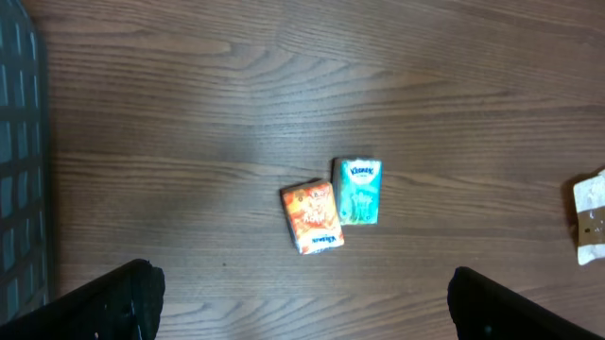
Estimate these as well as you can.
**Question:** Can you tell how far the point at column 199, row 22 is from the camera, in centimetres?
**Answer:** around 30.1 cm

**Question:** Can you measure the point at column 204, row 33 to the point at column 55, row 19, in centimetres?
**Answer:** around 12.7 cm

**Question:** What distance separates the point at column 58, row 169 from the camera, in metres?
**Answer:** around 0.289 m

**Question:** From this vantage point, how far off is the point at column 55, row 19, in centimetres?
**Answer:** around 27.1 cm

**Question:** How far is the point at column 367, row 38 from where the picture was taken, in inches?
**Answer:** around 13.6 in

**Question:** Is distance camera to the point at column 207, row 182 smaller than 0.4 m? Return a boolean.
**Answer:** true

